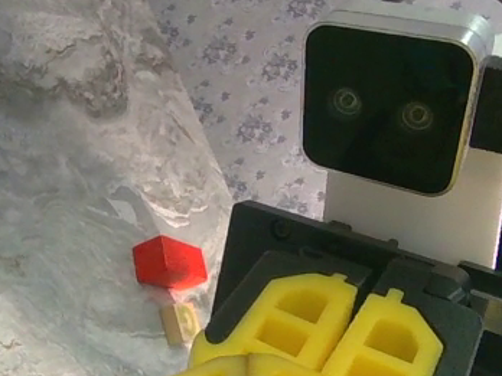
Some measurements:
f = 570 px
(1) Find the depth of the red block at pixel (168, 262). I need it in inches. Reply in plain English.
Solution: Measured from the camera, the red block at pixel (168, 262) is 17.2 inches away.
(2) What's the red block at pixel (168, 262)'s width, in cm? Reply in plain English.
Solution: From the image, the width of the red block at pixel (168, 262) is estimated at 4.1 centimetres.
